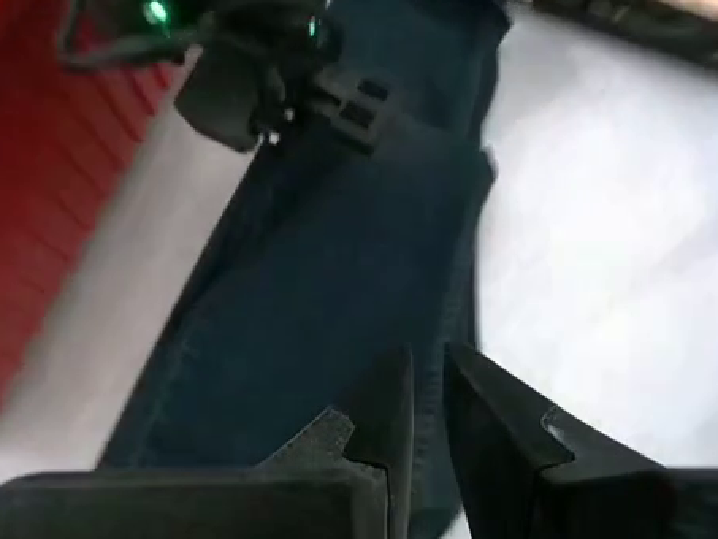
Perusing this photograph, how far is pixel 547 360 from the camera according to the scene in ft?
1.452

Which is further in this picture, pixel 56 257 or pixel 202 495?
pixel 56 257

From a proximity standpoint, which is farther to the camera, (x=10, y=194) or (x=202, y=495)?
(x=10, y=194)

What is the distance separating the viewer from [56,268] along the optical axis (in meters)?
0.430

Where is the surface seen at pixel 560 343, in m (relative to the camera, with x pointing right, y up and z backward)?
(0.179, -0.066, -0.448)

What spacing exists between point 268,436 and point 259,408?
23 mm

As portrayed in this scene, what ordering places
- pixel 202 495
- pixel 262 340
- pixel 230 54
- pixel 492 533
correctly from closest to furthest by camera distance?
pixel 202 495, pixel 492 533, pixel 230 54, pixel 262 340

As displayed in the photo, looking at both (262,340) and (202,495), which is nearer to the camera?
(202,495)

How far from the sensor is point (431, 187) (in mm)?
473

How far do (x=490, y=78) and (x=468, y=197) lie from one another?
15.9 centimetres

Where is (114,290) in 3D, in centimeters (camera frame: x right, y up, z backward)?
(-21.6, -1.9, -46.1)

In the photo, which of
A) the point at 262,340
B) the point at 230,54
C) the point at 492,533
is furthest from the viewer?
the point at 262,340

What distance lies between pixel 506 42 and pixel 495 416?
60.1 cm

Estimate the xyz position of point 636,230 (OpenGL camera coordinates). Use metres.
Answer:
(0.271, 0.038, -0.490)

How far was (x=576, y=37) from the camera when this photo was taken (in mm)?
583

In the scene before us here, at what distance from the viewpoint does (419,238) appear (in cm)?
45.5

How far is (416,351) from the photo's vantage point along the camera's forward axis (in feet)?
1.366

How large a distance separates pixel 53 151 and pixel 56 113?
0.028 metres

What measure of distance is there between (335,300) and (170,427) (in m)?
0.161

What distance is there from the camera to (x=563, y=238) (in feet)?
1.599

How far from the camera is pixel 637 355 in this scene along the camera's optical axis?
17.44 inches

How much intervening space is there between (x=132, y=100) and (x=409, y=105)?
257 mm

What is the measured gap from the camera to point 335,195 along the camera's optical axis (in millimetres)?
473
